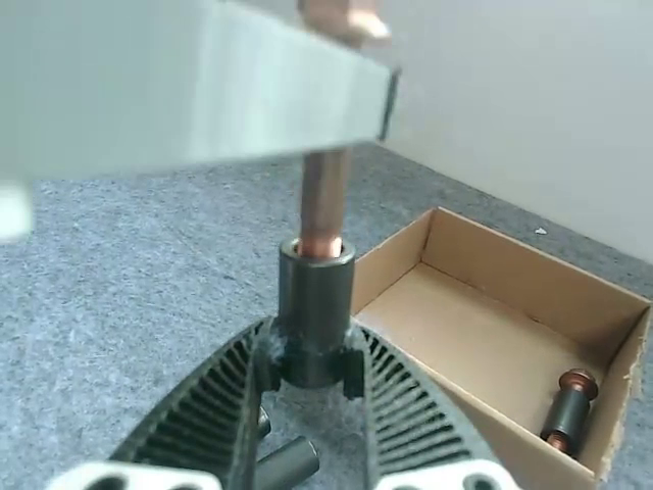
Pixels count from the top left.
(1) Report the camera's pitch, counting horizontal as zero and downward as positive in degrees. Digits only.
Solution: 34
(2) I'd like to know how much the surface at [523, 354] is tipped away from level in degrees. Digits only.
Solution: 2
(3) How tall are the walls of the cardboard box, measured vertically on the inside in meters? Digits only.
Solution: 0.050
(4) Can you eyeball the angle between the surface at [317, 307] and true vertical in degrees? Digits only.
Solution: 11
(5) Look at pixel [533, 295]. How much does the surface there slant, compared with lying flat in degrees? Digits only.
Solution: 90
